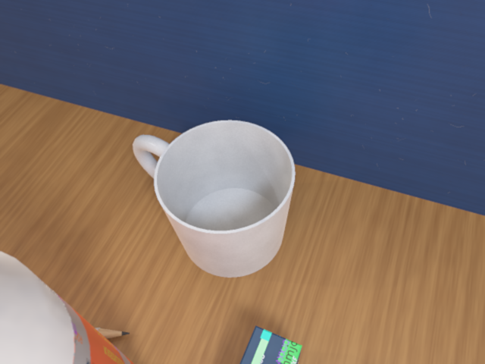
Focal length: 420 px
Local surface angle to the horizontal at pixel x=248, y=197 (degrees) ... 0
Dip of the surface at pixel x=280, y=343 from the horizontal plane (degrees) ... 0
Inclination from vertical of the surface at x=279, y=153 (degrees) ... 4
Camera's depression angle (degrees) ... 54
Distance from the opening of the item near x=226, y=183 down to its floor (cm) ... 6
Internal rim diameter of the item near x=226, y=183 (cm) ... 7
